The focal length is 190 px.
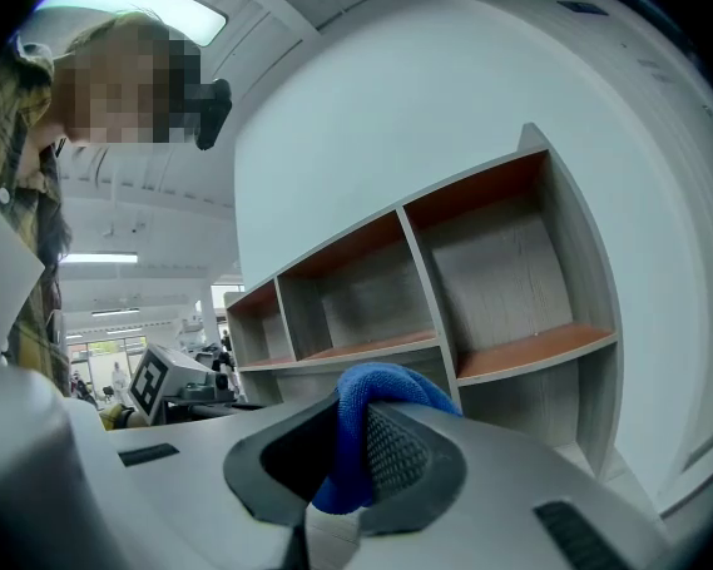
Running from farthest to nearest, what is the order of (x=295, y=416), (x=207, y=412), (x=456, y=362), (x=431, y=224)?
(x=431, y=224) > (x=456, y=362) > (x=207, y=412) > (x=295, y=416)

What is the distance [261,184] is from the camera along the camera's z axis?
22.86 inches

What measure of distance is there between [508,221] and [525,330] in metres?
0.201

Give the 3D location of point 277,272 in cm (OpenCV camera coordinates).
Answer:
(-17.4, -2.8, 39.9)

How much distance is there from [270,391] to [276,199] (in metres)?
0.635

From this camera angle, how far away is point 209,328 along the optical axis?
1.954 meters

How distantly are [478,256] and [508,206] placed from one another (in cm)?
11.4

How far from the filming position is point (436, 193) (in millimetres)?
251

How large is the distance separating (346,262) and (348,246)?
0.085 metres

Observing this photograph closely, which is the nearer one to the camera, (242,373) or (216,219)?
(242,373)

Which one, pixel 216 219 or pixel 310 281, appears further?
pixel 216 219

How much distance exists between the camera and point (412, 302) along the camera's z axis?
378mm

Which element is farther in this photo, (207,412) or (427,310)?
(427,310)

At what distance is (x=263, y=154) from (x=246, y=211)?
0.221 m

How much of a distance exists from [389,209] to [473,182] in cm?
13.2

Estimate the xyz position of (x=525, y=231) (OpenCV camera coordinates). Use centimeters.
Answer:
(30.7, -10.1, 27.4)

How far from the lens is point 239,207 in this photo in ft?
2.186

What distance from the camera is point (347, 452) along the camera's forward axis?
0.087m

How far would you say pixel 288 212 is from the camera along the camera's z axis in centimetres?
50.9

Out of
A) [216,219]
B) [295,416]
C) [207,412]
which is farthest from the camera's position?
[216,219]

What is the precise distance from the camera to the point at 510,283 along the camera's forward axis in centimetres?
29.0

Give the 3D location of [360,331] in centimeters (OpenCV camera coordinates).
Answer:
(0.9, 10.9, 43.7)

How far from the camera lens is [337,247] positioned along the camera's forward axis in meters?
0.353
